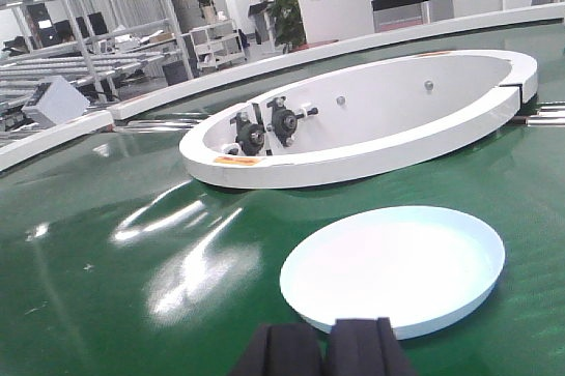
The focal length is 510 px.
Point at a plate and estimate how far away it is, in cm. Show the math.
Position in the image: (418, 266)
Edges: (281, 272), (499, 272)
Size in the image = 499 − 281 = 218 px
True size ≈ 17.6 cm
Distance = focal length × true size ÷ size in the image = 510 × 17.6 ÷ 218 = 41.2 cm
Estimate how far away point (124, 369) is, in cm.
39.3
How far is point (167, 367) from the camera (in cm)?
38.5
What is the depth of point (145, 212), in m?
0.696
